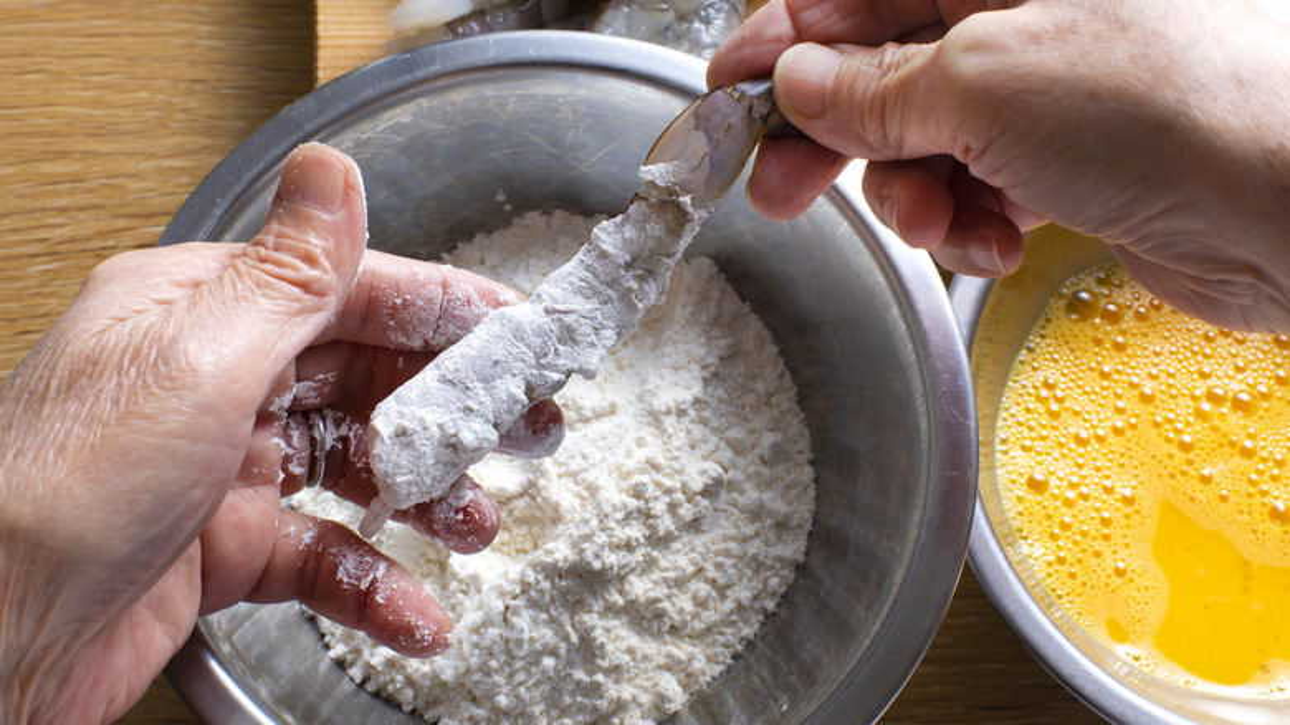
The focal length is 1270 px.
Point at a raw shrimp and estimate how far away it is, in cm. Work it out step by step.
Pixel: (563, 310)
Edges: (361, 532), (771, 95)
Size in pixels = √((771 - 361)² + (532 - 95)²) = 599 px
Physical size ≈ 13.5 cm
Distance from the camera = focal length × physical size / size in pixels = 1270 × 13.5 / 599 = 28.6 cm
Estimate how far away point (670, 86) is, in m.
0.316
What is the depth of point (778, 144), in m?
0.308
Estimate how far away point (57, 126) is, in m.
0.379
